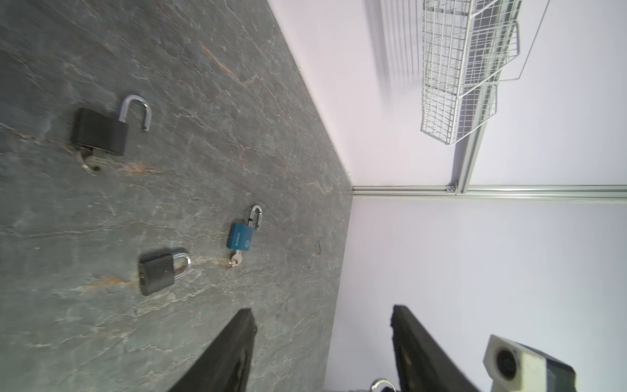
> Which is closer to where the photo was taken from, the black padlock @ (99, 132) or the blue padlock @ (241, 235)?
black padlock
